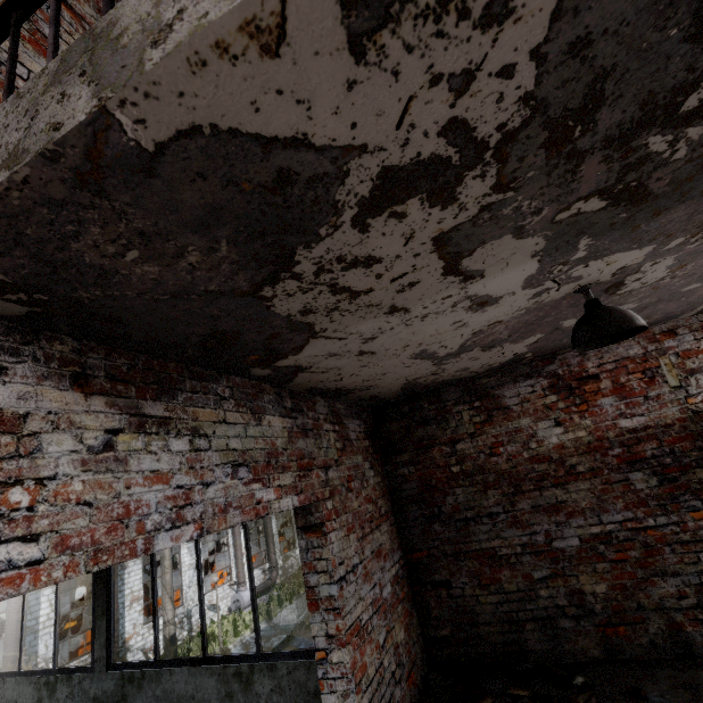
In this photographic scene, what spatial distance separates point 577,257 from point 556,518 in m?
3.45

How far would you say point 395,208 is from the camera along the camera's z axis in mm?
1320

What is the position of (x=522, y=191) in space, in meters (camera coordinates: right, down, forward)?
(0.65, -0.61, 1.38)

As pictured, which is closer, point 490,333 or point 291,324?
point 291,324

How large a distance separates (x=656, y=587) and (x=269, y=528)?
30.8 metres

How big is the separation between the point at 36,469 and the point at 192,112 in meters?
1.42

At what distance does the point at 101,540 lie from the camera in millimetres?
1522

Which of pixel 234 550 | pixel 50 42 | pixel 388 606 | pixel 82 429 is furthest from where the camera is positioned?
pixel 234 550

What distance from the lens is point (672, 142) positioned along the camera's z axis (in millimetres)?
1306

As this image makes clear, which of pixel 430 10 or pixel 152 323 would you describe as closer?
pixel 430 10

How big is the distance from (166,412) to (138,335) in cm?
48

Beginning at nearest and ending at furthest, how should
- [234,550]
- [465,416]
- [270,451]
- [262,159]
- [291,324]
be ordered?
[262,159]
[291,324]
[270,451]
[465,416]
[234,550]

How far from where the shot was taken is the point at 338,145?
102 cm

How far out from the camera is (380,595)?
3.71 meters

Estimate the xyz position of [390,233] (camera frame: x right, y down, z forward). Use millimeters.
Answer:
(157, -470, 1456)

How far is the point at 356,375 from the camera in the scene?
342 centimetres

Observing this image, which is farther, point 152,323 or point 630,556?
point 630,556

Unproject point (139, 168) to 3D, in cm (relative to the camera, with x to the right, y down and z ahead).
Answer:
(-56, -48, 96)

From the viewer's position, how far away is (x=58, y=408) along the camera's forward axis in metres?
1.53

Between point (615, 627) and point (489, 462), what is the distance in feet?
6.48

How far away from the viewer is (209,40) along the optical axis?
0.73 meters

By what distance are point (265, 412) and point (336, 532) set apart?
1.35m

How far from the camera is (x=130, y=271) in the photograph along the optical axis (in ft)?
4.37
